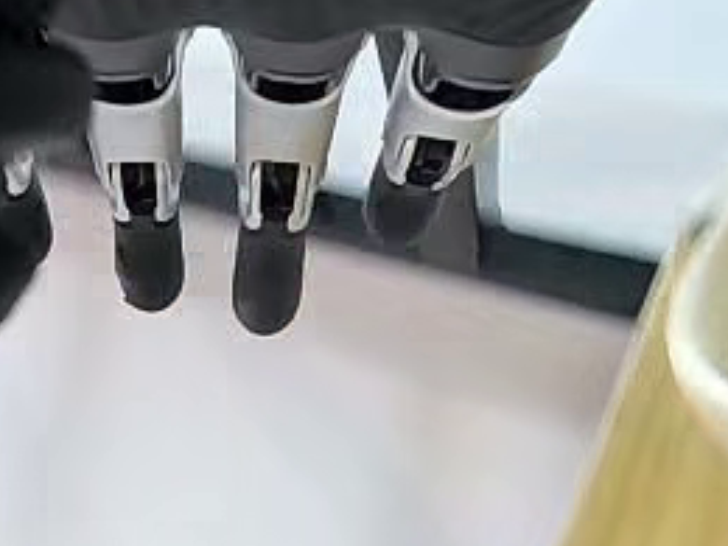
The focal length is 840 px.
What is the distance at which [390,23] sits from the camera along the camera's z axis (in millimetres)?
83

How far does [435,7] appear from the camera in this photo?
0.079m

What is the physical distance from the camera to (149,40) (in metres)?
0.085

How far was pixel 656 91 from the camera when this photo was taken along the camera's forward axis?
41.8 cm

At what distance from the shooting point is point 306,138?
13.7 centimetres

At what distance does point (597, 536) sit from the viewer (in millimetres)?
301

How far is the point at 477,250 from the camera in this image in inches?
14.94

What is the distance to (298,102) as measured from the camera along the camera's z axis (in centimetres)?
12.6
